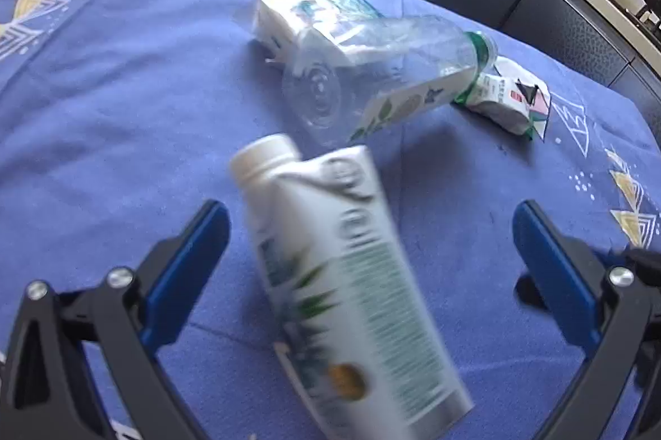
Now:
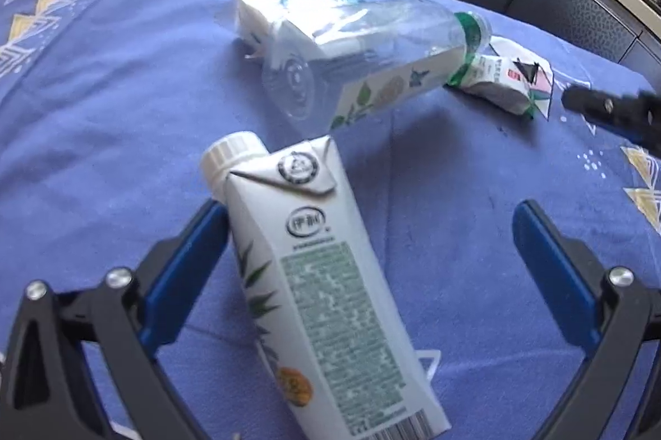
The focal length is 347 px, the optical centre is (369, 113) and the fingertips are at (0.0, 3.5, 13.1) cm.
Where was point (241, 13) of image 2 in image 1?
[261, 14]
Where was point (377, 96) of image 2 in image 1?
[396, 110]
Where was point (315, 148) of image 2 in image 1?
[353, 155]
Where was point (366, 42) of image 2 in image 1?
[391, 58]
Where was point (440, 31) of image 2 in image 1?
[448, 48]
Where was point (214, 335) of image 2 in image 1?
[232, 338]
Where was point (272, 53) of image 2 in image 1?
[295, 60]
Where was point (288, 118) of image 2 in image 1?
[306, 126]
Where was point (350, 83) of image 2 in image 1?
[376, 97]
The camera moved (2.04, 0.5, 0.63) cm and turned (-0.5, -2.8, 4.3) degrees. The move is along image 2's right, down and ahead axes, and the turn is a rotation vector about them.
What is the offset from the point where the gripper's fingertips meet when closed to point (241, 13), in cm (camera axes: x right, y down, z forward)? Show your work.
Same point in image 1: (261, 14)
Lens distortion: too large to triangulate
Depth ≈ 22.4 cm
Right of the camera ≈ -9.0 cm
Down from the camera ≈ -7.0 cm
From the fingertips = (right, down, depth) - fingertips = (-9.0, -7.0, 22.4) - (0.0, 3.5, 13.1) = (-9.0, -10.5, 9.3) cm
Between the fingers? no
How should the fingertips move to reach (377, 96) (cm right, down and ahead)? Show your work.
Same point in image 1: (396, 110)
Lens distortion: small
With the camera's turn undone = (396, 110) rotated by (0.5, 2.8, -4.3) degrees = (413, 104)
Parallax in x = 413 - 377 = 36 px
Pixels from centre = 413 - 369 = 44 px
Depth = (focal length * move right - pixels from centre * move ahead) / parallax = (347 * 2.04 - 44 * 0.63) / 36 = (707.88 - 27.72) / 36 = 680.16 / 36 = 18.9 cm
Right of the camera = (x - centre x) * depth / focal length = (377 - 369) * 18.9 / 347 = 0.4 cm
Down from the camera = (y - centre y) * depth / focal length = (96 - 113) * 18.9 / 347 = -0.9 cm
From the fingertips = (right, down, depth) - fingertips = (0.4, -0.9, 18.9) - (0.0, 3.5, 13.1) = (0.4, -4.4, 5.8) cm
Between the fingers? no
